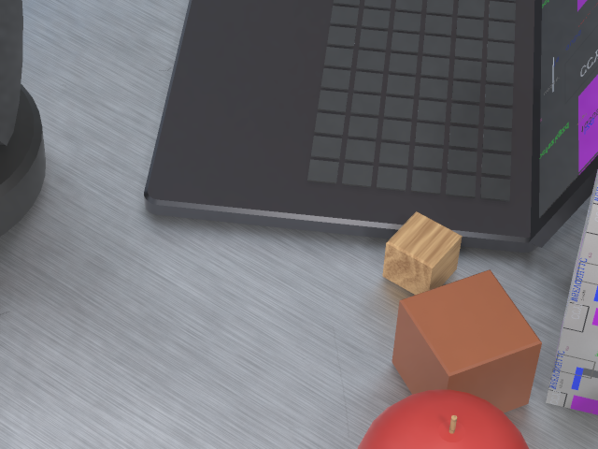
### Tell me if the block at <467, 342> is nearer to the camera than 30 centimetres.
Nope.

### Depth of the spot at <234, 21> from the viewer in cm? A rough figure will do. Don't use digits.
One hundred one centimetres.

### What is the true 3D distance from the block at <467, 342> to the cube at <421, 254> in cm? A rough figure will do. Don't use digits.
Eight centimetres.

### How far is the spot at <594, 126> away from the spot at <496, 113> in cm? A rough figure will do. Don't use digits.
Ten centimetres.

